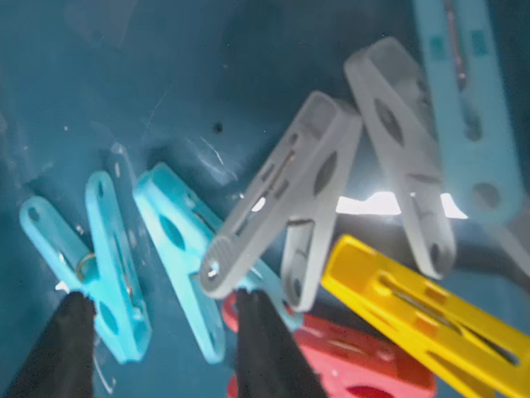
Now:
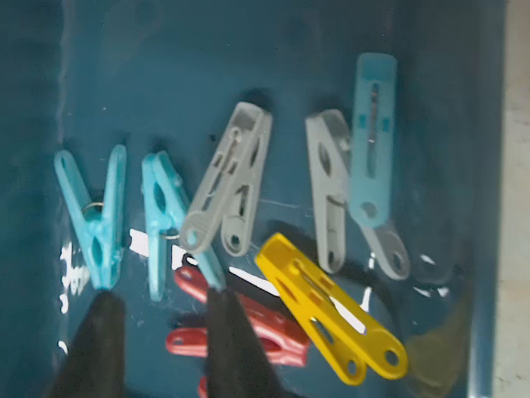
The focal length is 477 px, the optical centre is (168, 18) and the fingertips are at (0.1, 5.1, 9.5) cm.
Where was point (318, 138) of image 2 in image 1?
[370, 90]
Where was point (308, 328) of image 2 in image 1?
[425, 360]
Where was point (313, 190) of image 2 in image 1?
[382, 168]
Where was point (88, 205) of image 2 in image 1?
[83, 259]
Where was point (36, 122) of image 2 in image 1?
out of view
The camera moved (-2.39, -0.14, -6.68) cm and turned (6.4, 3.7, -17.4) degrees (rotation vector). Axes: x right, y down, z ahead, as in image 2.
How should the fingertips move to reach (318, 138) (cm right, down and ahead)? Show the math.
Same point in image 1: (370, 90)
Lens distortion: small, but non-square pixels can throw off triangulation
Depth ~ 17.8 cm
Right of the camera ~ 5.6 cm
Down from the camera ~ 4.2 cm
From the fingertips = (right, down, depth) - fingertips = (5.6, 4.2, 17.8) - (0.1, 5.1, 9.5) = (5.5, -0.9, 8.3) cm
If I closed now, would that point be between the fingertips? no
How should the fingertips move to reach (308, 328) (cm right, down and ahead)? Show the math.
Same point in image 1: (425, 360)
Lens distortion: small
With the camera's turn undone = (425, 360) rotated by (-6.4, -3.7, 17.4) degrees = (281, 501)
Shift in y = 501 - 328 = 173 px
Pixels from centre = 501 - 18 = 483 px
Depth = (focal length * move down - pixels from centre * move ahead) / shift = (477 * (-0.14) - 483 * (-6.68)) / 173 = (-66.78 - (-3226.44)) / 173 = 3159.66 / 173 = 18.3 cm
Right of the camera ~ 5.4 cm
Down from the camera ~ 11.1 cm
From the fingertips = (right, down, depth) - fingertips = (5.4, 11.1, 18.3) - (0.1, 5.1, 9.5) = (5.3, 6.0, 8.8) cm
If I closed now, would that point be between the fingertips? no
